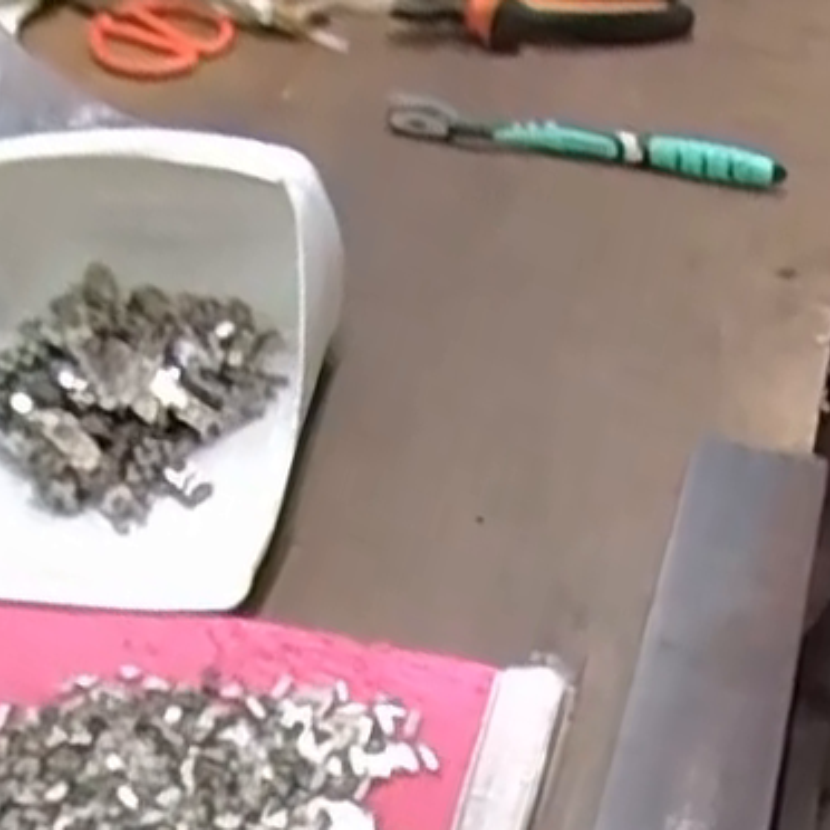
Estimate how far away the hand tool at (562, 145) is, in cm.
69.6
